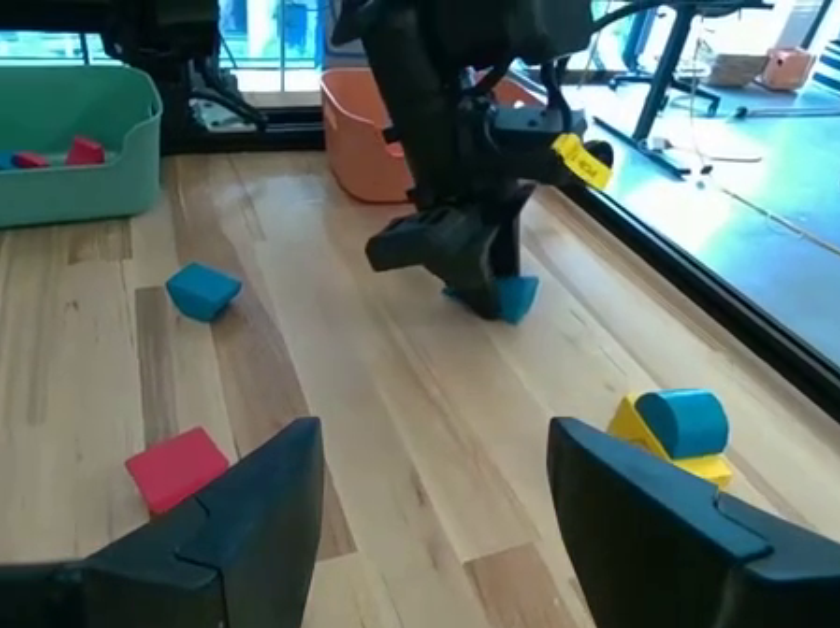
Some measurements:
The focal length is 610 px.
axial distance tip to the blue block at (201, 288):
28cm
left or right from the jaws to the blue block at (201, 288):
left
Camera frame vertical offset sign from the tool axis for the red block at (180, 464):
down
the red block at (180, 464) side relative to gripper (left/right):
left
